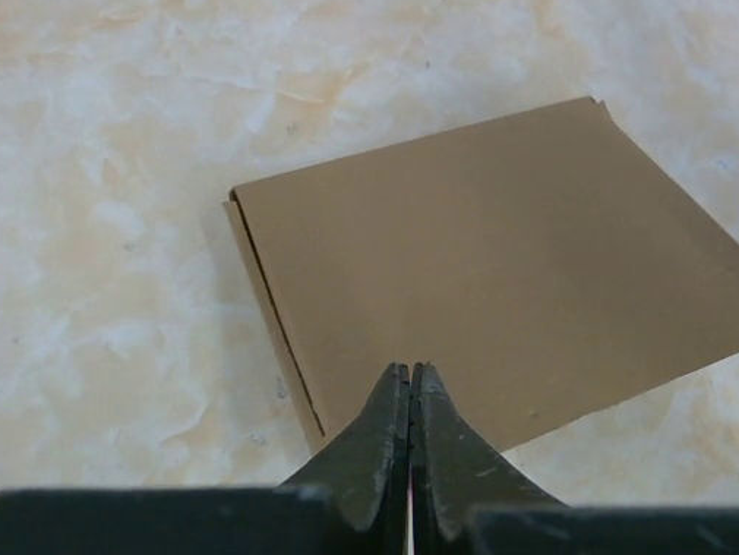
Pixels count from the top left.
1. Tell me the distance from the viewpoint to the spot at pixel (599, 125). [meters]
about 0.323 m
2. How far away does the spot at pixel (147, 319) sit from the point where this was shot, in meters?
about 0.300 m
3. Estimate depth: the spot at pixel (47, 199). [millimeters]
about 308 mm
